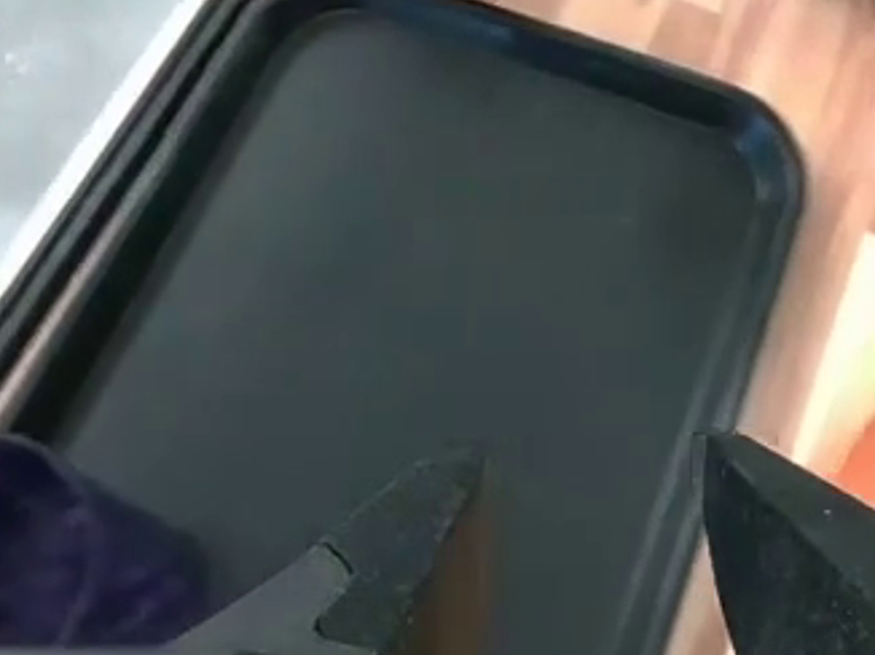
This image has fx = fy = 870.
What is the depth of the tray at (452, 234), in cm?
48.1
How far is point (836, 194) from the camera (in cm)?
53.0
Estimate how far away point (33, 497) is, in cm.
31.9
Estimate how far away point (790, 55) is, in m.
0.566
